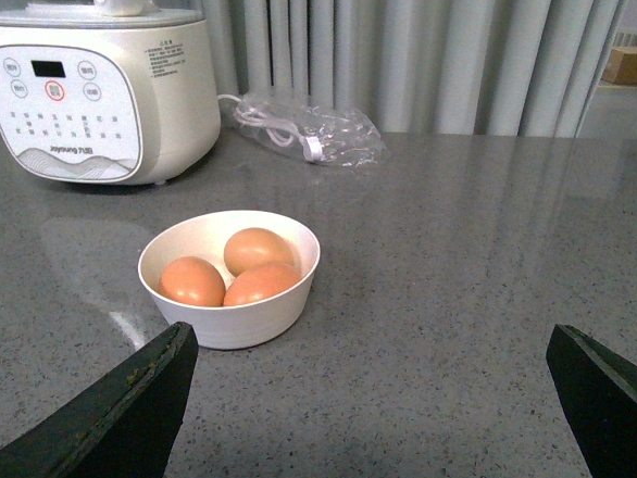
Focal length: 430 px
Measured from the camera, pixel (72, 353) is 27.7 centimeters away.
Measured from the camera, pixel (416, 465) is 21.1 centimeters away.
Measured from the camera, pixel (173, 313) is 25.6 centimeters away.
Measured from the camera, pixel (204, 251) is 33.6 centimeters away.
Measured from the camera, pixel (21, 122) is 43.1 centimeters away.
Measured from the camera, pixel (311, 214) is 44.5 centimeters away.
